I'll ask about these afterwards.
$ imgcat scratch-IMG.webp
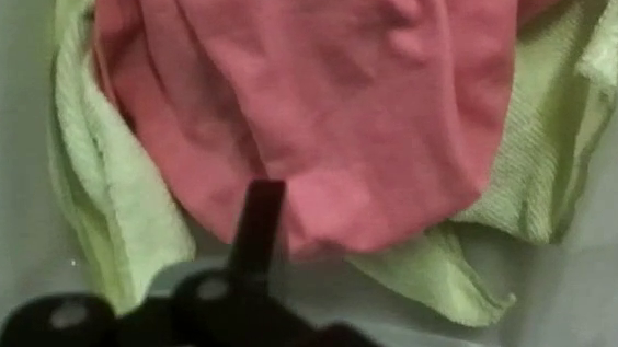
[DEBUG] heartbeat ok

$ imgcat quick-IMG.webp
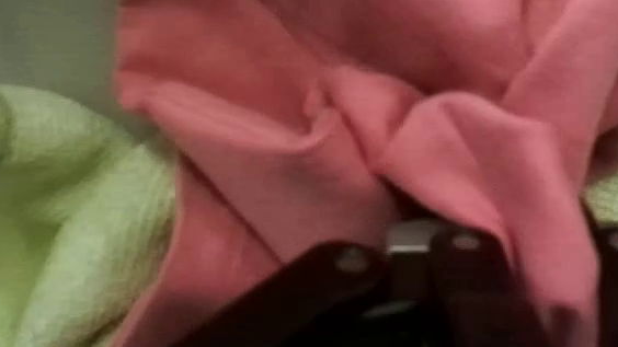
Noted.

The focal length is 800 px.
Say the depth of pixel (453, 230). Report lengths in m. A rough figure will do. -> 0.13
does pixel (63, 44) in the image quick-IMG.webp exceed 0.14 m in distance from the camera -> Yes.
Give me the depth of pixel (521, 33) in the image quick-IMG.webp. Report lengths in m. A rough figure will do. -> 0.14
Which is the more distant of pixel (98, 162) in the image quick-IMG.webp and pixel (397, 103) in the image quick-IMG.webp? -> pixel (98, 162) in the image quick-IMG.webp
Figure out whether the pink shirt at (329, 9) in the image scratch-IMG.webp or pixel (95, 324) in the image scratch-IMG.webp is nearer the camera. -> pixel (95, 324) in the image scratch-IMG.webp
